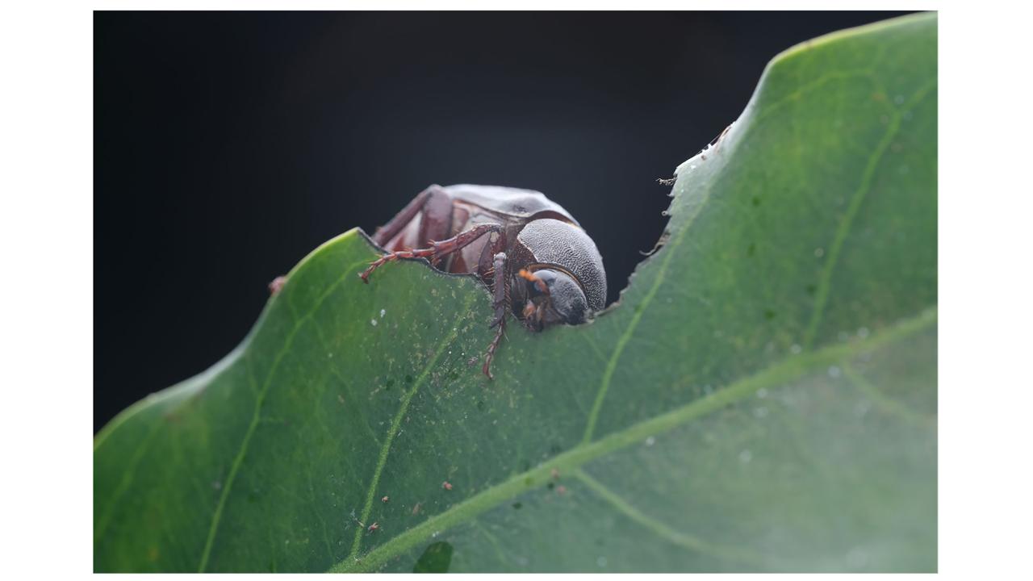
Which is more close to camera, the point at (x=901, y=103) or the point at (x=533, y=250)?
Answer: point at (x=901, y=103)
What depth would a depth sensor at the camera report for the beetle at (x=503, y=252)? In centimeters, please.
Answer: 5.8
What depth does the camera see the point at (x=184, y=473) at? In centimeters, please.
Answer: 5.1
The point at (x=906, y=196) is how far from the camera? In centimeters, please.
Answer: 3.9
